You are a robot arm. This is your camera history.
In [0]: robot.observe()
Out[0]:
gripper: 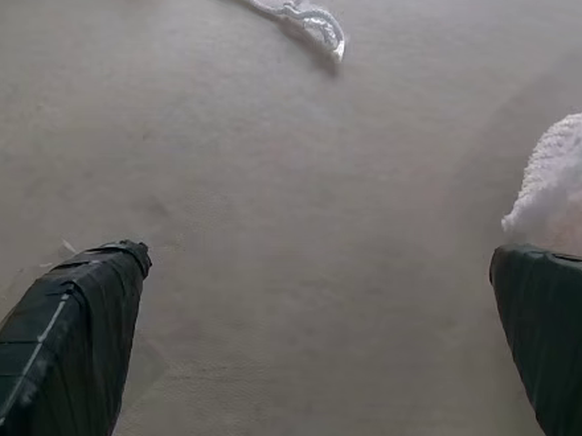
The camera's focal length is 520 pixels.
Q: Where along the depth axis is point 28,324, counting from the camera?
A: Around 6.5 centimeters.
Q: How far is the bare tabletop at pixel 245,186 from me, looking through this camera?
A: Around 16.1 centimeters.
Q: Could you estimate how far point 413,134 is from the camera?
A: Around 18.5 centimeters.
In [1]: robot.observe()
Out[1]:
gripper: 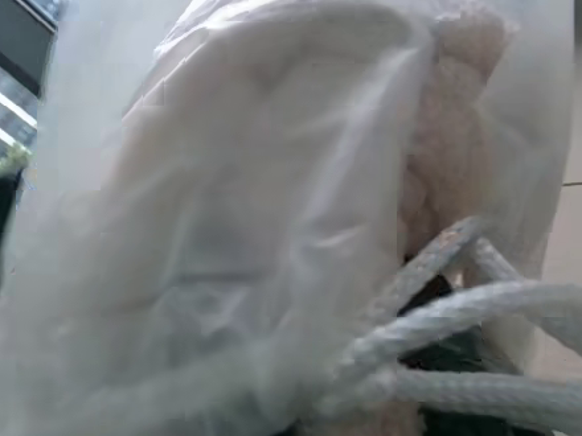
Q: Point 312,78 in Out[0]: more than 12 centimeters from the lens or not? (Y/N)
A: Y.
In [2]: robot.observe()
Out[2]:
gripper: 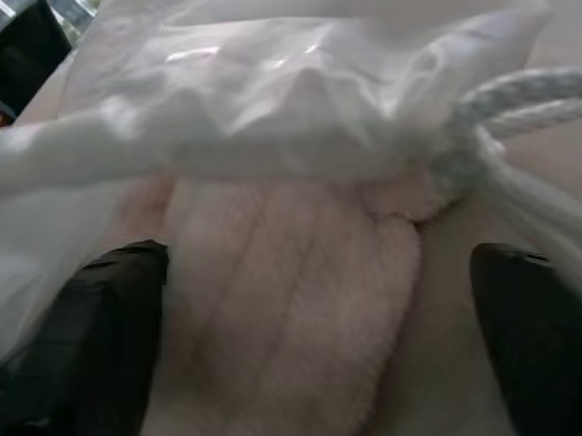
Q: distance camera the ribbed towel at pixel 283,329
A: Around 9.3 centimeters.
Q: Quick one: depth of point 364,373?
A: Around 9.2 centimeters.
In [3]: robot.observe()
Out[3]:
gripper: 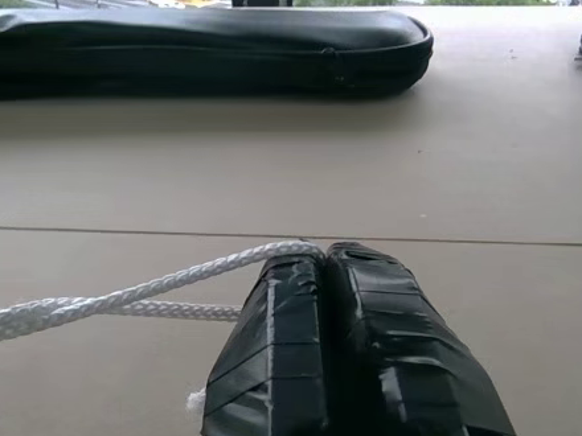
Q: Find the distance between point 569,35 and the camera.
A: Around 44.8 centimeters.
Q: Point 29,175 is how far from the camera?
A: Around 25.1 centimeters.
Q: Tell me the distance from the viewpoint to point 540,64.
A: Around 39.1 centimeters.
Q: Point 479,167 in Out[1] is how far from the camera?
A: Around 7.9 centimeters.
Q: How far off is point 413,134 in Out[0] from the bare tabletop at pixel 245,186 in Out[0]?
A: Around 6.5 centimeters.
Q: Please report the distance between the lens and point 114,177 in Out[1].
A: Around 7.6 centimeters.
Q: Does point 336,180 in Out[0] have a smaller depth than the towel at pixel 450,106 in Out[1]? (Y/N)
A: N.
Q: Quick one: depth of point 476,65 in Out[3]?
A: Around 38.6 centimeters.
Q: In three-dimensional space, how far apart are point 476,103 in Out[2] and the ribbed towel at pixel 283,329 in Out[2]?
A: Around 4.9 centimeters.
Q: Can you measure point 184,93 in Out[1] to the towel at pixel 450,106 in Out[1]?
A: Around 4.0 centimeters.
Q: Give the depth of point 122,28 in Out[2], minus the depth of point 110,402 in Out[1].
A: 7.9 centimeters.
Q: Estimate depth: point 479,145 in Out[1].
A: Around 7.9 centimeters.
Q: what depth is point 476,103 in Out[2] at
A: Around 7.1 centimeters.
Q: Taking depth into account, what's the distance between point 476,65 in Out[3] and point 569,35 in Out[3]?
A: Around 12.4 centimeters.
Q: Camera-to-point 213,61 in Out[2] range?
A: Around 9.7 centimeters.
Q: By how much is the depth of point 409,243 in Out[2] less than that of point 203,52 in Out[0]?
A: 9.6 centimeters.
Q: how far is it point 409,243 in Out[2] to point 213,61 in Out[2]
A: Around 5.1 centimeters.
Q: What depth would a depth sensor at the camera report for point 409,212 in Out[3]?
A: Around 22.1 centimeters.
